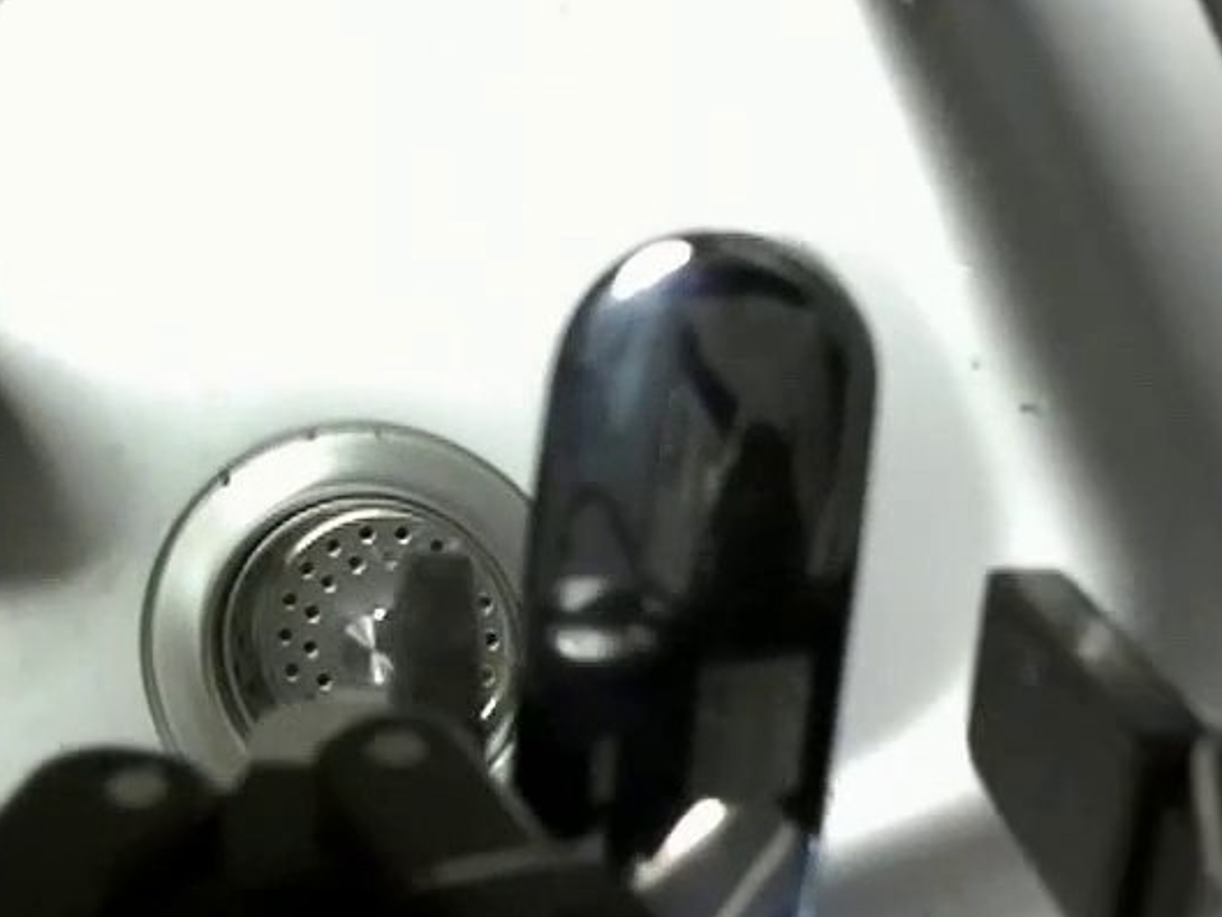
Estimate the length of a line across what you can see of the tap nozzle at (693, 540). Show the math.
Physical size ≈ 5.2 cm
Edge pixels: (660, 842), (728, 234)
Apparent size = √((728 − 660)² + (842 − 234)²) = 612 px
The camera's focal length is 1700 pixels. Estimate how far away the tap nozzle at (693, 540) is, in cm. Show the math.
Distance = focal length × physical size / apparent size = 1700 × 5.2 / 612 = 14.4 cm
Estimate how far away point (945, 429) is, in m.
0.417
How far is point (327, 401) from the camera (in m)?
0.460
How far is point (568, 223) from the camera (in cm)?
44.2
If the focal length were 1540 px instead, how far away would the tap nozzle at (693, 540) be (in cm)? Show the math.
Distance = focal length × physical size / apparent size = 1540 × 5.2 / 612 = 13.1 cm
